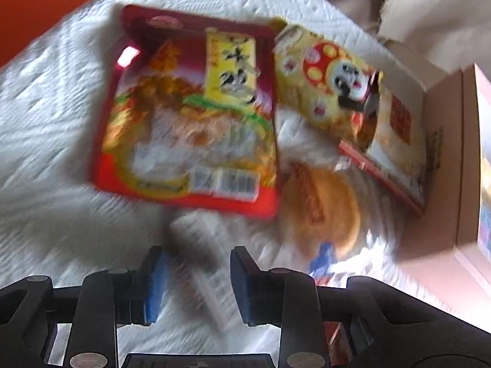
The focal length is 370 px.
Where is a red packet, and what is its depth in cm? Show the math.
Location: (188, 117)
Endpoints: (108, 98), (274, 123)
Span in the image = sqrt((274 - 108)**2 + (123 - 98)**2) = 168 px
True span ~ 9.4 cm
Depth = focal length * true span / span in the image = 370 * 9.4 / 168 = 20.7 cm
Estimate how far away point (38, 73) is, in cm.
18.7
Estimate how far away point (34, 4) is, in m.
0.433
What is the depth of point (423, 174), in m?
0.243
